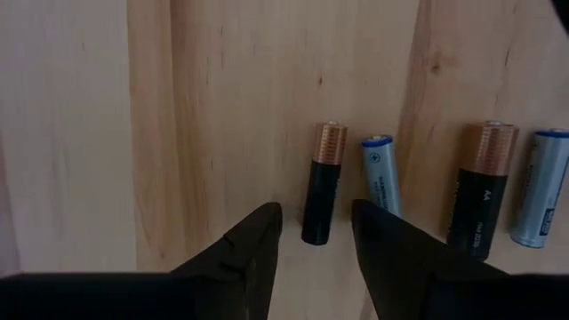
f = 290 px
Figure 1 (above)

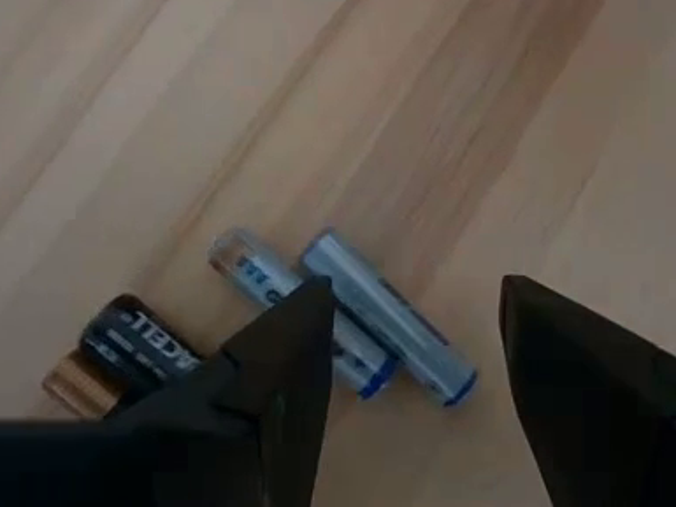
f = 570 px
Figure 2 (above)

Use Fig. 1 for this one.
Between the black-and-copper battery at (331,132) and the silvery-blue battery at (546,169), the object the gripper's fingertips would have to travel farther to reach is the silvery-blue battery.
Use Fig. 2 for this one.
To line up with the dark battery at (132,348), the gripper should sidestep left.
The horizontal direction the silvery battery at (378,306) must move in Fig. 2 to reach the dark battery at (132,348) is left.
